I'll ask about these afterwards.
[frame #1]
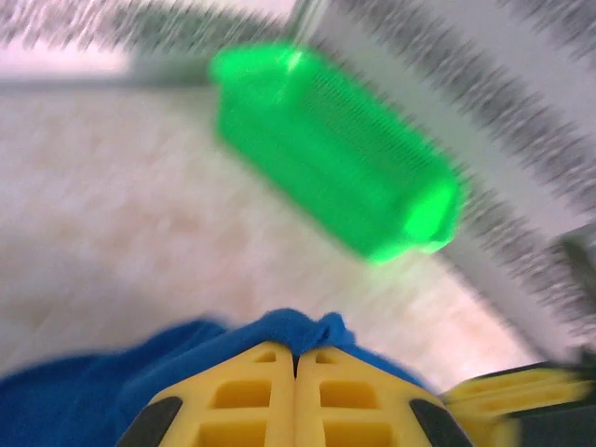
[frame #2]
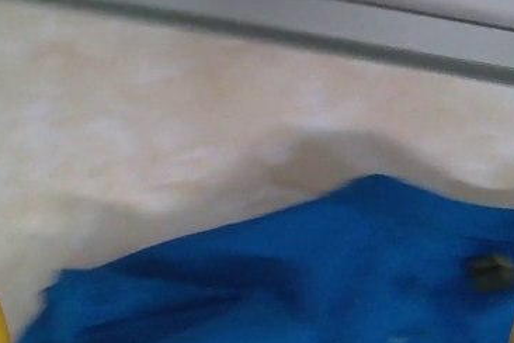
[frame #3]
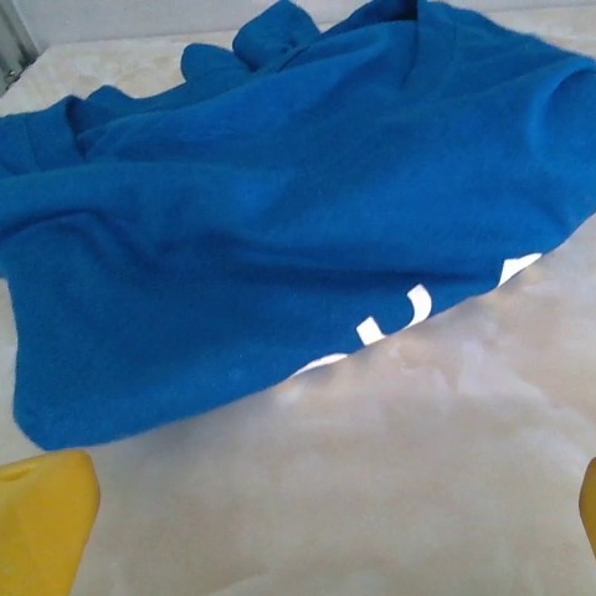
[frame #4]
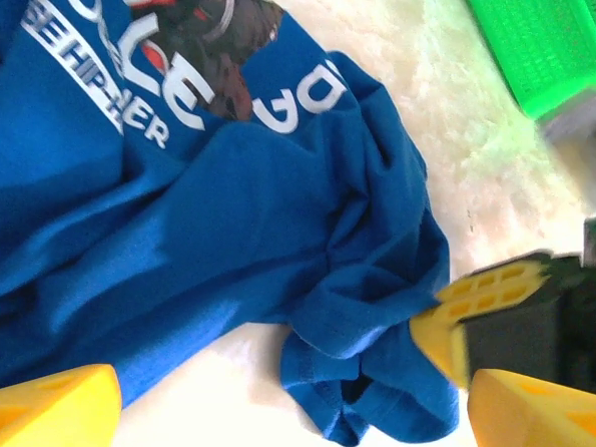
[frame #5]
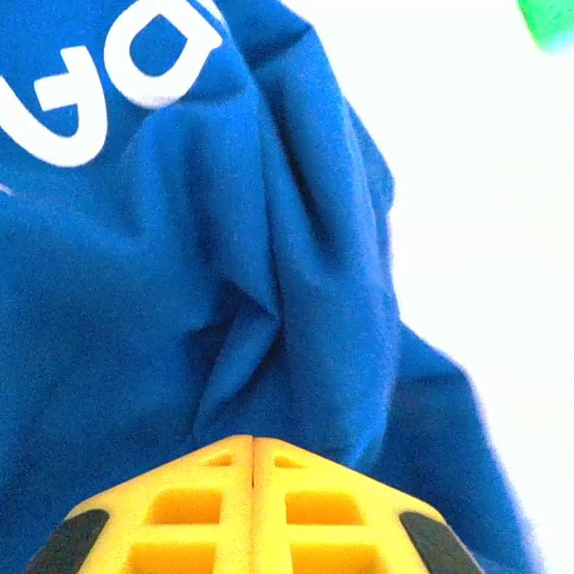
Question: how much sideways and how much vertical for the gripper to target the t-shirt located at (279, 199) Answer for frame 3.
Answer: left by 1.9 centimetres; up by 3.3 centimetres

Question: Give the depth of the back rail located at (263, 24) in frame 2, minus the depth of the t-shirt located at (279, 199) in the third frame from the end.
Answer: 9.8 centimetres

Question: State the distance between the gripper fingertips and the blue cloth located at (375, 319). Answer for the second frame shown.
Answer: 12.6 centimetres

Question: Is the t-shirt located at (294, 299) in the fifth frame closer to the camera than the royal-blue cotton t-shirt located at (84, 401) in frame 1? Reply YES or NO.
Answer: YES

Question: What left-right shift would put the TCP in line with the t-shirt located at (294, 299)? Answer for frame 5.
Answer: right by 1.0 centimetres

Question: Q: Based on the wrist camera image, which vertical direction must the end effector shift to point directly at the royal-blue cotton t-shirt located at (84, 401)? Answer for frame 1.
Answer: down

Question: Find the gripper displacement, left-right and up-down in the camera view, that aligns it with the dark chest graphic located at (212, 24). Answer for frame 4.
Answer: left by 4.1 centimetres; up by 8.5 centimetres

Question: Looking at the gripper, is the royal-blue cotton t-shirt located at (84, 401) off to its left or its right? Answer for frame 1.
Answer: left

